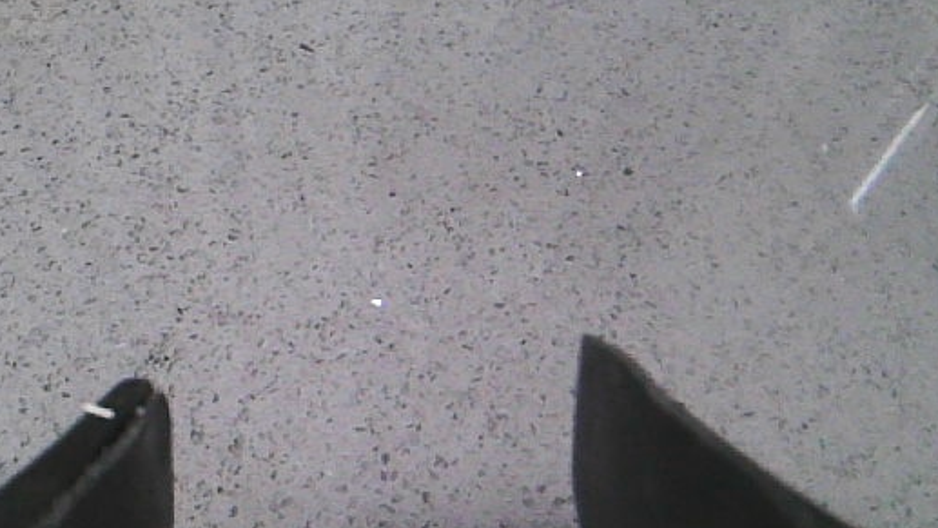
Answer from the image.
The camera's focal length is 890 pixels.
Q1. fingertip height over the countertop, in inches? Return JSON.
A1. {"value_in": 5.2}

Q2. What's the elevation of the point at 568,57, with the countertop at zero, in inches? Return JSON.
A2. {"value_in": 0.0}

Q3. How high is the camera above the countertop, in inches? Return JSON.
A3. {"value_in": 9.6}

